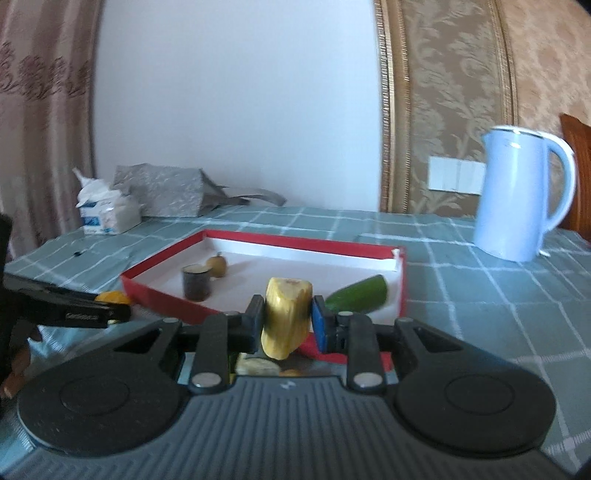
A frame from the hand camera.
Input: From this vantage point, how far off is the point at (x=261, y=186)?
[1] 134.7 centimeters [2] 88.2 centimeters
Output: 2
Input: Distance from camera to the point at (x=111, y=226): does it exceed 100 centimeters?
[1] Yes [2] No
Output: 2
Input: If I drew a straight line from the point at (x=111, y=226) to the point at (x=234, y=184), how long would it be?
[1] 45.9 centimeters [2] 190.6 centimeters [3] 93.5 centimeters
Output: 1
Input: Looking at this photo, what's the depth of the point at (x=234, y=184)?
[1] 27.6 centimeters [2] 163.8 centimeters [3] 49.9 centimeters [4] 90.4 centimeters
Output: 4
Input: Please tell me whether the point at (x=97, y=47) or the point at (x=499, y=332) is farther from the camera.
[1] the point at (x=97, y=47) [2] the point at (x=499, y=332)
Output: 1
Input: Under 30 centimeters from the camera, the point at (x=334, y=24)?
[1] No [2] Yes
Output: 1
